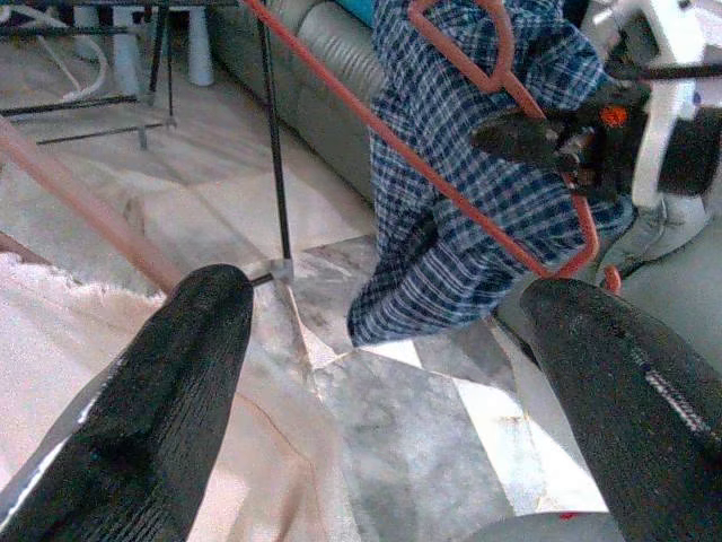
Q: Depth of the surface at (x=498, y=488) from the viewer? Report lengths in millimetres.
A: 889mm.
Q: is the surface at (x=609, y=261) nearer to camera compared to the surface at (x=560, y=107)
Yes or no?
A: No.
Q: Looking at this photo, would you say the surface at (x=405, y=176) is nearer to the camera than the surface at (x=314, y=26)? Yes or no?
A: Yes.
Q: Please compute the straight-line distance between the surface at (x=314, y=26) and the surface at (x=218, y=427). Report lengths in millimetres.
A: 1185mm.
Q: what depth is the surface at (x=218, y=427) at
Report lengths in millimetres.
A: 78mm.
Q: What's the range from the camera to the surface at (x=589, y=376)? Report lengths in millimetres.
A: 77mm.
